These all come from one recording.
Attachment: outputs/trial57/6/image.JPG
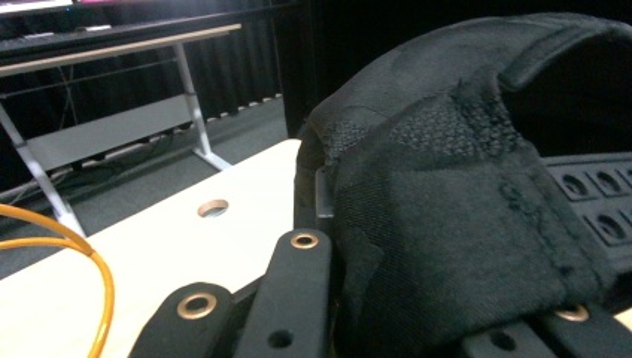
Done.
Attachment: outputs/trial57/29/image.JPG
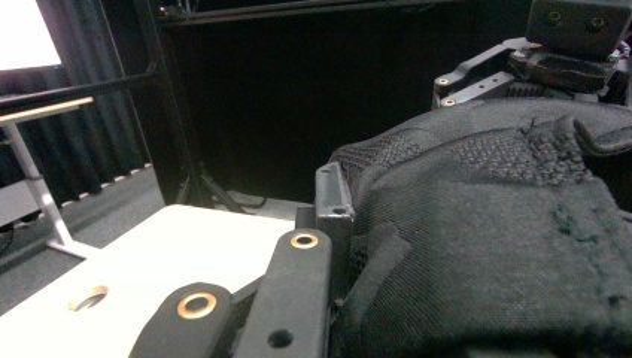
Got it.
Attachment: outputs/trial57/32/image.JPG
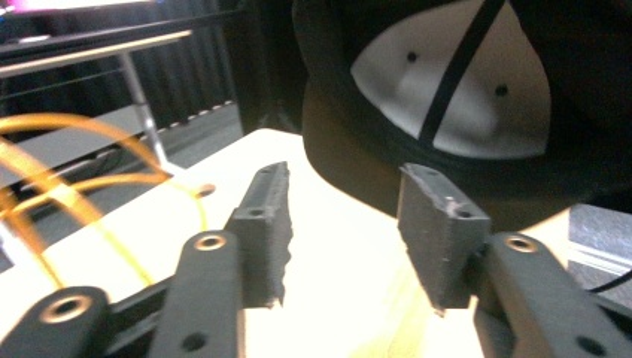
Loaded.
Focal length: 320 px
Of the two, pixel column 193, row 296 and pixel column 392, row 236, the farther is pixel column 392, row 236.
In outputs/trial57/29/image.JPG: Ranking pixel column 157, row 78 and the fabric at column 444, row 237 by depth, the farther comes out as pixel column 157, row 78.
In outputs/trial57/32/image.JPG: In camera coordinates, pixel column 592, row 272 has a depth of 1.01 meters.
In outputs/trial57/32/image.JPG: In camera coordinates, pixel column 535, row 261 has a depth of 0.06 meters.
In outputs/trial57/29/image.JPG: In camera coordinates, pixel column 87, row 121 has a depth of 2.05 meters.
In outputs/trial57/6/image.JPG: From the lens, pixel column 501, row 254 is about 0.06 meters away.
